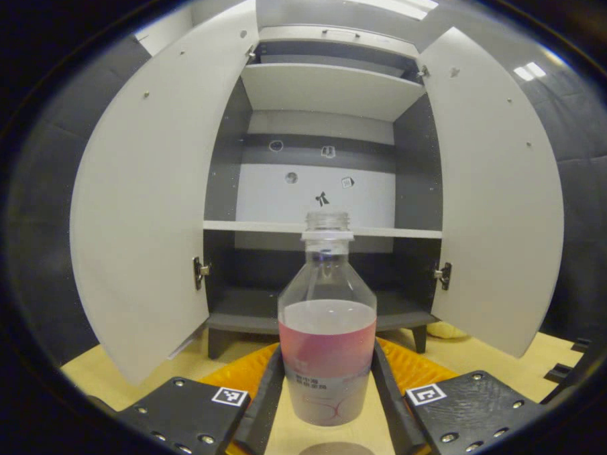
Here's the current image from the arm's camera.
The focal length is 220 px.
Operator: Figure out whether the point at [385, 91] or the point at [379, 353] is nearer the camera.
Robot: The point at [379, 353]
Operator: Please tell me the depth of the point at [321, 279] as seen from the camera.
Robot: Approx. 102 millimetres
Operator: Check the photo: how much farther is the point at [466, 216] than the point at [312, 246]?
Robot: Approx. 198 millimetres
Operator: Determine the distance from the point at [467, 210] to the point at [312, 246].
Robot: Approx. 350 millimetres
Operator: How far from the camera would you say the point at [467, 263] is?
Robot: Approx. 286 millimetres
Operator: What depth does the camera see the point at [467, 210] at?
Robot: Approx. 300 millimetres
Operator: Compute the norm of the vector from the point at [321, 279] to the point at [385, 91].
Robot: Approx. 639 millimetres
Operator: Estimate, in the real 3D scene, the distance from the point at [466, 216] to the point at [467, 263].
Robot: Approx. 96 millimetres
